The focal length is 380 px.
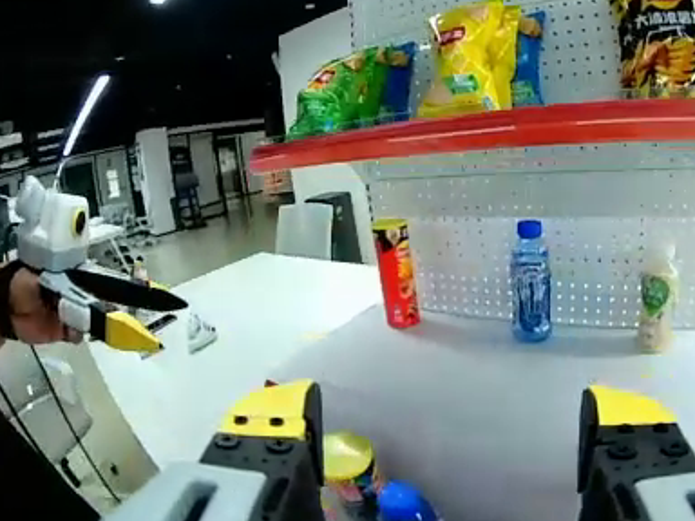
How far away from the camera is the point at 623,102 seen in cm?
23.2

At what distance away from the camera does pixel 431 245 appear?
30.05 inches

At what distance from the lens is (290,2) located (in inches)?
117.44

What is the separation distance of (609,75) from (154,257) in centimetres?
657.6

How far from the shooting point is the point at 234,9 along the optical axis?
2.997 metres

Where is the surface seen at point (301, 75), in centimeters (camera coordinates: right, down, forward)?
(-51.8, -170.9, 331.2)

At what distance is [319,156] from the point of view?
0.476 m

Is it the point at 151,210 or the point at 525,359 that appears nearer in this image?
the point at 525,359

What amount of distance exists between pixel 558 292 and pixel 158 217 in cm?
782.0

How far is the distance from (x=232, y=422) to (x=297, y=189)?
12.448 feet

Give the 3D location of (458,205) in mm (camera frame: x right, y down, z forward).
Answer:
(209, -104, 692)

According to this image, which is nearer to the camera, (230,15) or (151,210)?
(230,15)

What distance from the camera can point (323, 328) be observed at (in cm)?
117.4

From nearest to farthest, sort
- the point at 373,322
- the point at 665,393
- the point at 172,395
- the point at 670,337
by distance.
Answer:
the point at 665,393 < the point at 670,337 < the point at 373,322 < the point at 172,395

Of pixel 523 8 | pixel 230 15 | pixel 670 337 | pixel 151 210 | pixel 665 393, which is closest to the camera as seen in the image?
pixel 665 393

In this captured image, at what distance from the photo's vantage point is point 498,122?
0.310 metres

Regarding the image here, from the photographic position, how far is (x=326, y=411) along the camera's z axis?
48.5 cm

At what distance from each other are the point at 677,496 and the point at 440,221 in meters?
0.716

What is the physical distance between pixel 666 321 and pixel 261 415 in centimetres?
57.6

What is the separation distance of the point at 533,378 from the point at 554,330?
151mm

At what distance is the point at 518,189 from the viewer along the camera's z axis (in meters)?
0.601

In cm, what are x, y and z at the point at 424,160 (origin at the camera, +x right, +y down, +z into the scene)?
(14.6, -19.5, 71.0)
